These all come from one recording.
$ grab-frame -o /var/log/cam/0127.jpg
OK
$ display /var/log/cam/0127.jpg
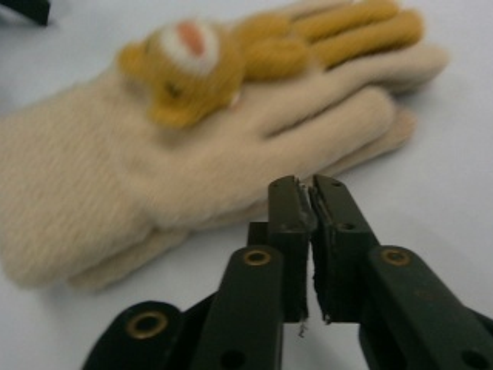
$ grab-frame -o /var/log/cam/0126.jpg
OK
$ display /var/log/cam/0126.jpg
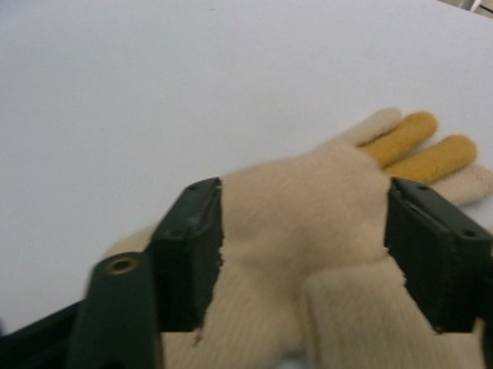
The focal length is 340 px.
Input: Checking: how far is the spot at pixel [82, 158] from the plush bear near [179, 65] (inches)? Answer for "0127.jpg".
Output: about 2.2 inches
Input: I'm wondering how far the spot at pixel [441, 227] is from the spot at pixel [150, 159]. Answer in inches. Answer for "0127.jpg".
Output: about 4.7 inches
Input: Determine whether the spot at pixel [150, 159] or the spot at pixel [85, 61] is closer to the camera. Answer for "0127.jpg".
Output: the spot at pixel [150, 159]
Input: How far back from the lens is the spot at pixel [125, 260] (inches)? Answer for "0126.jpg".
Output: about 2.7 inches
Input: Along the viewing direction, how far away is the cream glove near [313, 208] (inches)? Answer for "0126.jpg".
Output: about 5.6 inches
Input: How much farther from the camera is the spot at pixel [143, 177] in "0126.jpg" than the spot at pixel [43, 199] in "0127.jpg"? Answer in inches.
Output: 2.3 inches
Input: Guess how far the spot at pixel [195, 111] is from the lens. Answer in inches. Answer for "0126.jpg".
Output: about 8.6 inches
